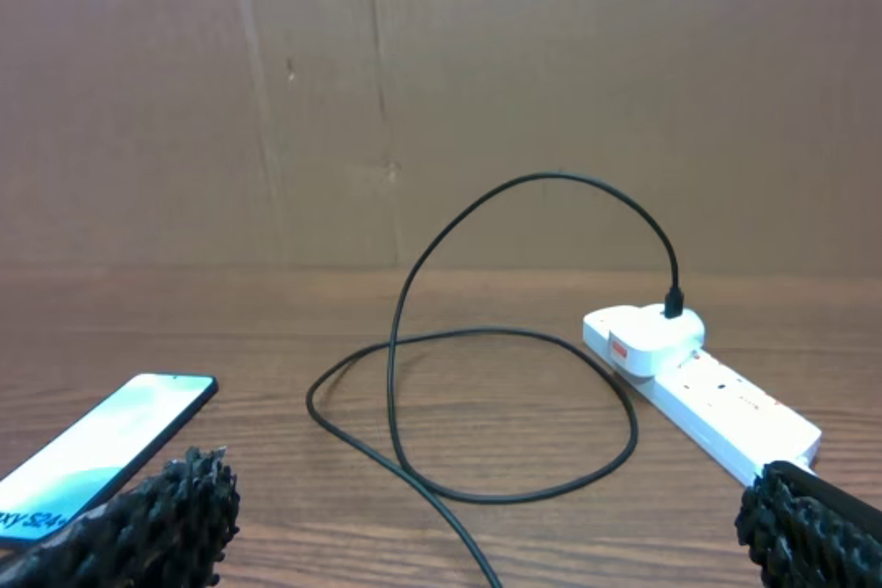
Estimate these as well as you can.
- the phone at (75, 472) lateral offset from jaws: 27cm left
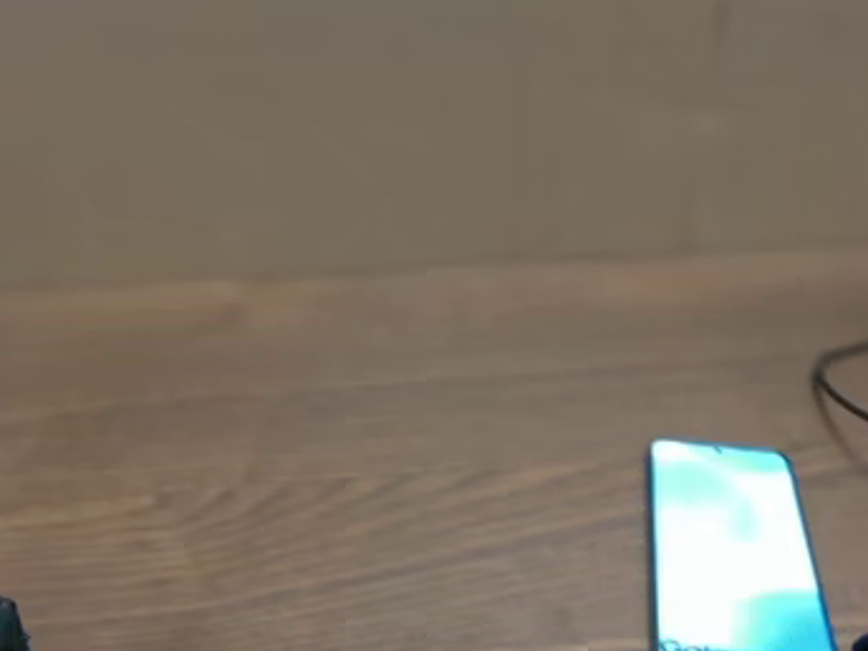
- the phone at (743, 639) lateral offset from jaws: 14cm right
